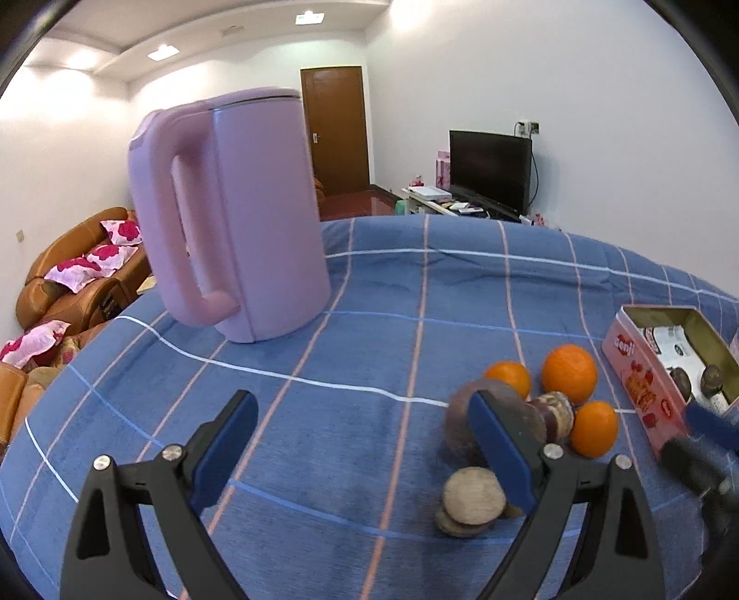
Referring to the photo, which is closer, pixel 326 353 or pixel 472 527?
pixel 472 527

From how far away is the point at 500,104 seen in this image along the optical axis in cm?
127.8

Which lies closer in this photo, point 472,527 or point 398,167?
point 472,527

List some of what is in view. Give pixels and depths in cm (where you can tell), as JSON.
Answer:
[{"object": "pink kettle", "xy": [227, 217], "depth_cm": 18.4}, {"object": "large brown fruit", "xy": [462, 420]}]

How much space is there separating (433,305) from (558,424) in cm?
16.8

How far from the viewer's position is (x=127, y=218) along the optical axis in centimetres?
237.0

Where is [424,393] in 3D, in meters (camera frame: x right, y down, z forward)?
(0.044, 0.055, 0.189)

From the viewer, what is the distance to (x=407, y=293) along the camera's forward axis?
0.290 meters

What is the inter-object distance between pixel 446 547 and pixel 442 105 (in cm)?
270.9

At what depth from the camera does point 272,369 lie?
219 mm

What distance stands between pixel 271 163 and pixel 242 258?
0.255 ft

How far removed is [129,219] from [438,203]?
2.956 meters

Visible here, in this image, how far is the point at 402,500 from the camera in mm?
130

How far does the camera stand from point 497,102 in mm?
1303

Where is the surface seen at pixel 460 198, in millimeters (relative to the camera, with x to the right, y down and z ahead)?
(714, -840, 1818)

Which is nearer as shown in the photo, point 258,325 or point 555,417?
point 555,417

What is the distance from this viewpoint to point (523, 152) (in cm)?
112.7

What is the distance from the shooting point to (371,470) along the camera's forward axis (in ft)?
0.481
